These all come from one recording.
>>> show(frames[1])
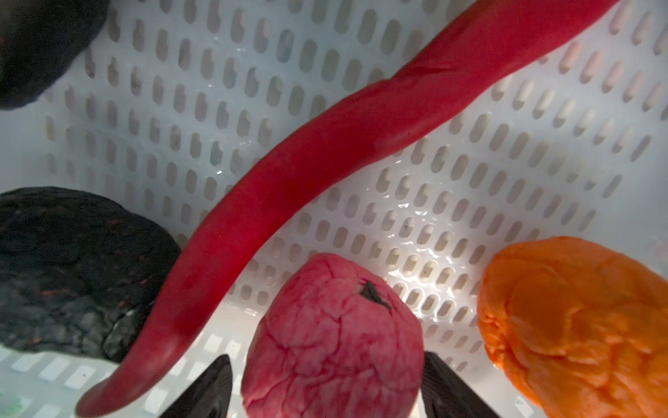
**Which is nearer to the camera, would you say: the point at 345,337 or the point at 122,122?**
point at 345,337

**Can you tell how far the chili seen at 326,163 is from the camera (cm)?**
9.0

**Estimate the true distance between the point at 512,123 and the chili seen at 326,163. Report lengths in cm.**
8.4

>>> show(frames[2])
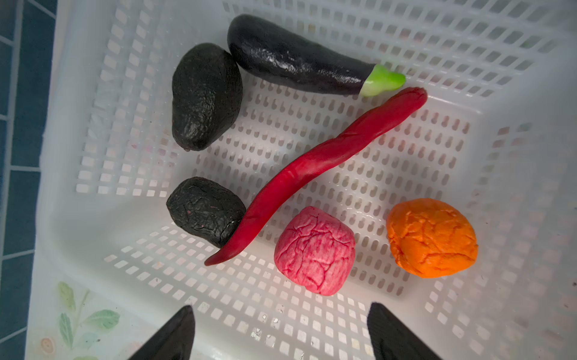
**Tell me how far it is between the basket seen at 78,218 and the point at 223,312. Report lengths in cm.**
13.3

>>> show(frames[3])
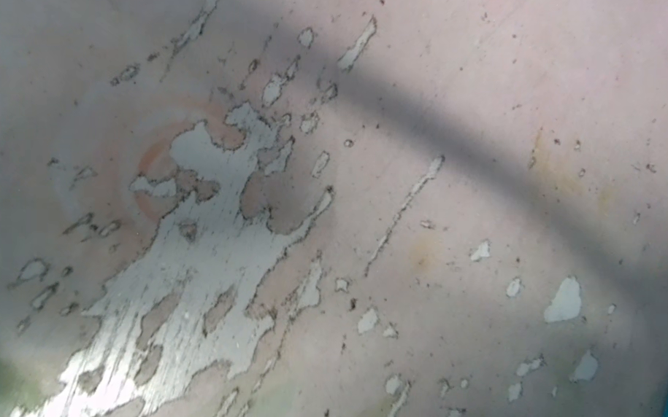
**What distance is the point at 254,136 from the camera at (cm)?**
12.3

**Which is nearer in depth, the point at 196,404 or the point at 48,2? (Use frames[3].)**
point at 48,2

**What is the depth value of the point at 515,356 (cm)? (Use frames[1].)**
8.7

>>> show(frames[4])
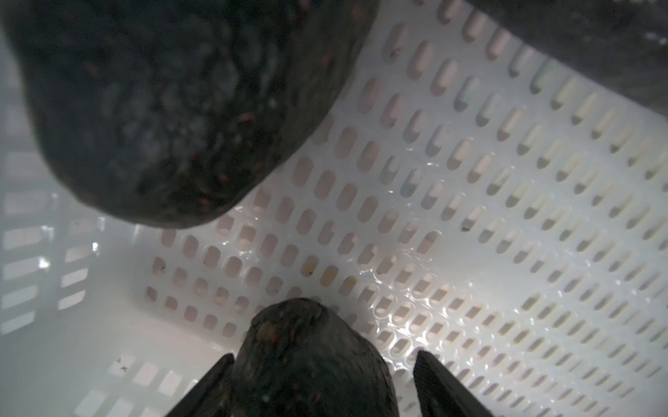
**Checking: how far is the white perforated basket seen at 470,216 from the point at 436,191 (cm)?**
1.7

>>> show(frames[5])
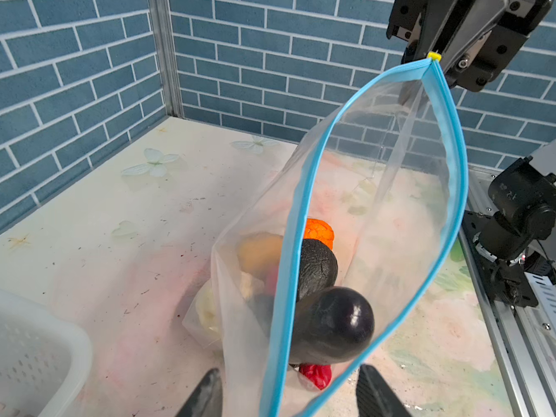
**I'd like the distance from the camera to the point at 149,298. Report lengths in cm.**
36.4

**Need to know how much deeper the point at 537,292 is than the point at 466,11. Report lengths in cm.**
23.7

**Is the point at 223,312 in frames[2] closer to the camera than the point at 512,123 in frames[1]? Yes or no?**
no

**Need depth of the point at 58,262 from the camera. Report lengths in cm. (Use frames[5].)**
39.4

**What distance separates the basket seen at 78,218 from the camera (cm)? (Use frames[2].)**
15.8

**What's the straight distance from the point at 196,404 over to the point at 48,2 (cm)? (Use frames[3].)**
9.9

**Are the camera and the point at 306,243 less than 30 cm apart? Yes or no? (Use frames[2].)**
yes

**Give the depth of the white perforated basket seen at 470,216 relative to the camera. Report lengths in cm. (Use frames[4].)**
9.3

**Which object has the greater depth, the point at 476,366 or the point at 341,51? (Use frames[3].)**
point at 476,366

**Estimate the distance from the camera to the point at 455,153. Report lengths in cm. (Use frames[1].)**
10.7

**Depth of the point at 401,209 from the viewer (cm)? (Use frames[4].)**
9.2

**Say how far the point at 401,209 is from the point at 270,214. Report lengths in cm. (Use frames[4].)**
5.2

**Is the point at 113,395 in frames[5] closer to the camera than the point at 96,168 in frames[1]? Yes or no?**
no

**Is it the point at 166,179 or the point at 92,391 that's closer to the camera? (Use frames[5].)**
point at 92,391

